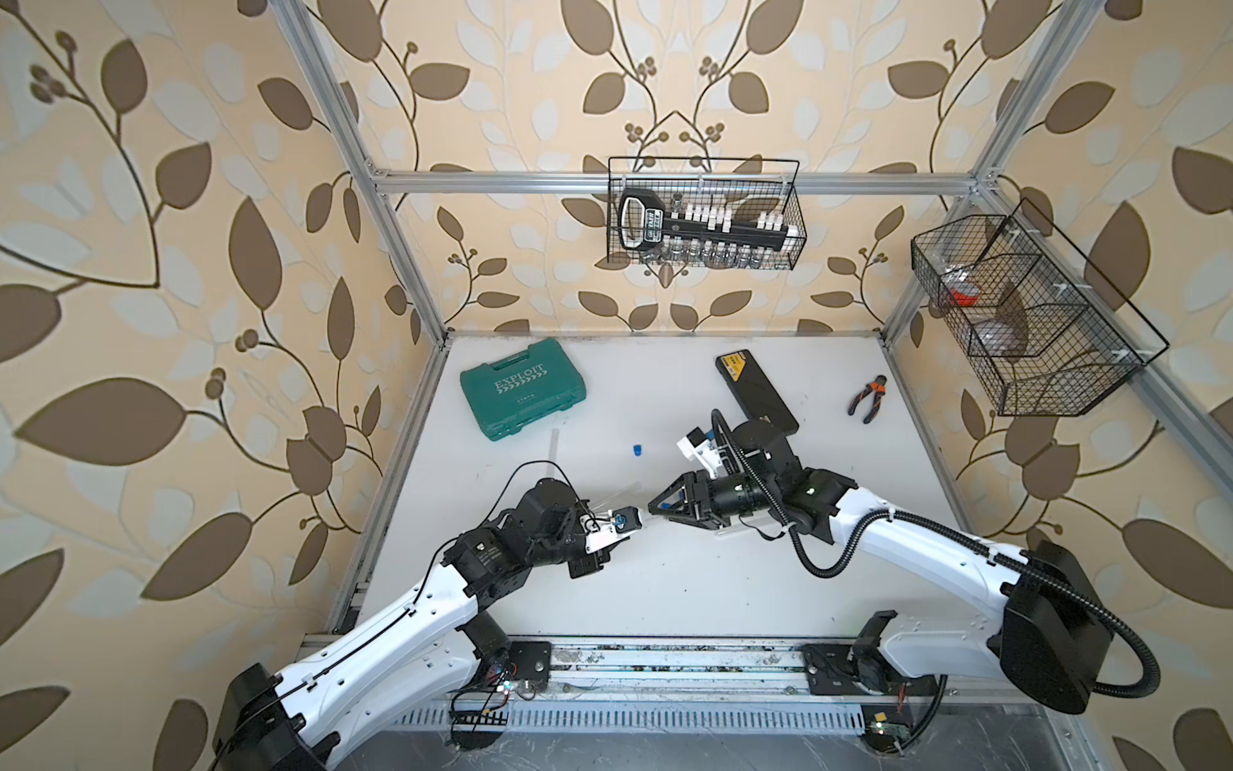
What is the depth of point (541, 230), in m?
1.032
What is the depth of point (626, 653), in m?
0.773
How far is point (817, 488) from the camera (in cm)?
59.7
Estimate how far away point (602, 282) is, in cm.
113.8
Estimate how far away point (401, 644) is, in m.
0.470
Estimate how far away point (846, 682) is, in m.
0.736
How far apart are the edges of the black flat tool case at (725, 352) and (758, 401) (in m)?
0.146
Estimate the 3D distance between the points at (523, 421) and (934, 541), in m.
0.769
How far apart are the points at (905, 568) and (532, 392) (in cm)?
76.3
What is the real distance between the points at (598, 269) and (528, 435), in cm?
41.7
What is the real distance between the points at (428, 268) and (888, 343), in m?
1.178
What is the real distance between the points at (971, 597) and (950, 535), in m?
0.059
